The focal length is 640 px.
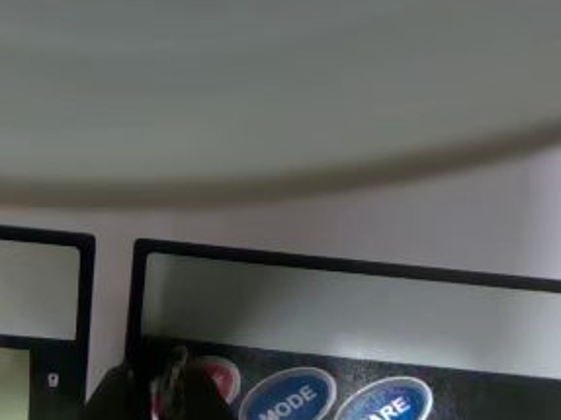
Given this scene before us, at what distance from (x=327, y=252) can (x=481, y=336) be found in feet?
0.086

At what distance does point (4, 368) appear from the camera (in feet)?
0.296

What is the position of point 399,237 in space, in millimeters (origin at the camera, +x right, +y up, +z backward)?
(16, -4, -92)

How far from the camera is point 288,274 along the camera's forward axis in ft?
0.301

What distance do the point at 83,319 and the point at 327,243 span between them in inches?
1.44

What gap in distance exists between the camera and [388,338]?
0.317 feet

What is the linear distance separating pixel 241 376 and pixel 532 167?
0.050m

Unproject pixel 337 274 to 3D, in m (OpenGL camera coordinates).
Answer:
(0.007, -0.009, -0.093)

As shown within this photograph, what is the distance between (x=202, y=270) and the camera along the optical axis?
0.090 metres

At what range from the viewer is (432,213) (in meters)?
0.092

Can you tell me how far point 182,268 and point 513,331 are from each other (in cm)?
4.8

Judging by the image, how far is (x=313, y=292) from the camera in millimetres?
93

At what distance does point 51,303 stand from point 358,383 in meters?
0.047

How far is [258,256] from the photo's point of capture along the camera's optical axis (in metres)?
0.090

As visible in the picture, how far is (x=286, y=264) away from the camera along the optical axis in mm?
91

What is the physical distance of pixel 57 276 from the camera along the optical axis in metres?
0.087

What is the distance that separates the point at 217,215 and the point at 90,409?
3.0 centimetres

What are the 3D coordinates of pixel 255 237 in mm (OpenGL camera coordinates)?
(-4, -4, -89)
